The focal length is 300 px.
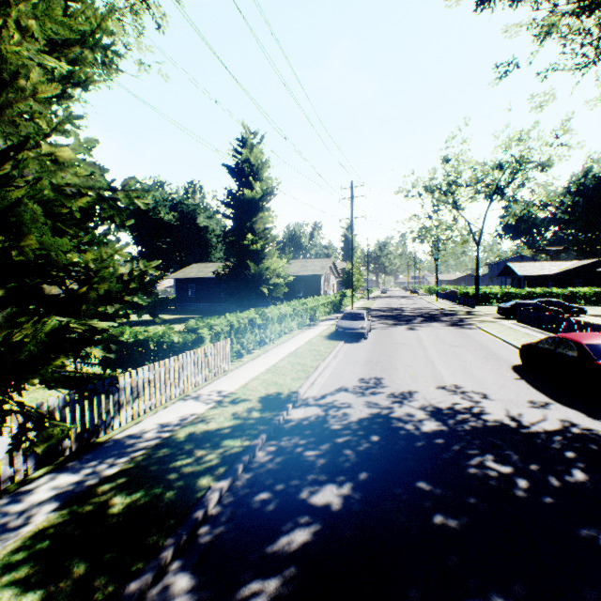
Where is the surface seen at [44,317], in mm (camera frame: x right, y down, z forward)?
(-3589, 244, 4215)

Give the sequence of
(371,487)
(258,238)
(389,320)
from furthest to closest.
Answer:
(258,238), (389,320), (371,487)

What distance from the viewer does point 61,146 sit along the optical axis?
4766mm

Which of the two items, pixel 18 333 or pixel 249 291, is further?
pixel 249 291

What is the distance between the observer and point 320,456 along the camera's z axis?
19.5ft

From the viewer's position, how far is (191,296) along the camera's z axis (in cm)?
4019

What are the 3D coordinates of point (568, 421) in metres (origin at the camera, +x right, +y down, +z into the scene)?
(6.52, 2.93, 7.30)

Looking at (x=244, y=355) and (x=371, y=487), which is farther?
(x=244, y=355)

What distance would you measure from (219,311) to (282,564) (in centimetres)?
3701

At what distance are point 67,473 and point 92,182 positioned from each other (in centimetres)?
515

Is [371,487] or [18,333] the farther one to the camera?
[371,487]

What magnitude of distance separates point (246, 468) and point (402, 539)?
113 inches

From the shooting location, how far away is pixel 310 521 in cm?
433

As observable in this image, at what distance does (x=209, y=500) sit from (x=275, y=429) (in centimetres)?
263

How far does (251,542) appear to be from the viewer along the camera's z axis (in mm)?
4000

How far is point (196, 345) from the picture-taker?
10156 mm

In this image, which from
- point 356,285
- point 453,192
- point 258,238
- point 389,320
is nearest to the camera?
point 389,320

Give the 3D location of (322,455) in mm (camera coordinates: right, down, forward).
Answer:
(439, 3093, 5980)

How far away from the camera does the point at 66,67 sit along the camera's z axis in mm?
4875

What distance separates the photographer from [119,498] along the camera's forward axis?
15.4 feet

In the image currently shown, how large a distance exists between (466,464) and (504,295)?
46944mm

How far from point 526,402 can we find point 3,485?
11850mm

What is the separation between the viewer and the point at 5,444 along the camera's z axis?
16.6ft
